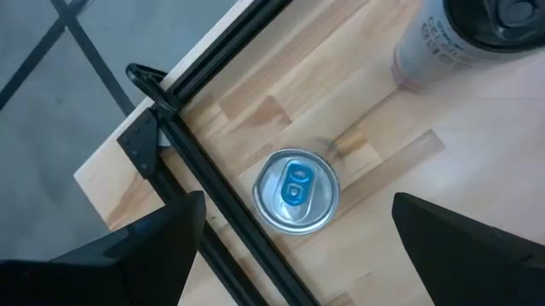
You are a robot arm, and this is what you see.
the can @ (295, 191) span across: 52 mm
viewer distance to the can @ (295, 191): 161 mm
